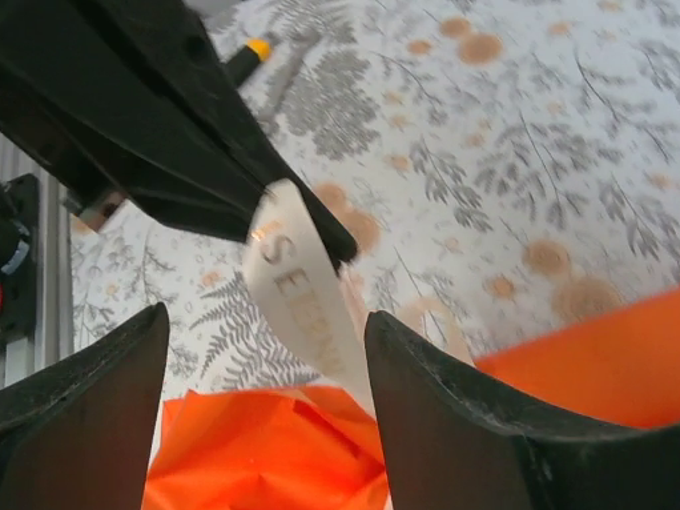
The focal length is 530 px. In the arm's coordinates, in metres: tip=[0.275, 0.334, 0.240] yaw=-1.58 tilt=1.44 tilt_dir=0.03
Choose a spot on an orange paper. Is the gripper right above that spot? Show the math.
Orange paper: pixel (276, 472)
Going straight down, the gripper lands at: (278, 340)
Offset right in the picture ≈ -0.048 m
Offset up in the picture ≈ -0.007 m
Picture right, in the arm's axes = (cos(yaw), sin(yaw)) = (cos(-1.58), sin(-1.58)) = (-0.009, -1.000)
Picture up, in the arm's axes = (-sin(yaw), cos(yaw)) = (1.000, -0.009)
Move = offset right · picture right + offset up · picture up = -0.048 · (-0.009, -1.000) + (-0.007) · (1.000, -0.009) = (-0.007, 0.048) m
Target = tip + move = (0.275, 0.334) + (-0.007, 0.048) = (0.268, 0.382) m
Length of the move = √((-0.007)² + 0.048²) = 0.049 m
Lined up (within 0.02 m)? 0.049 ≥ 0.02, so no
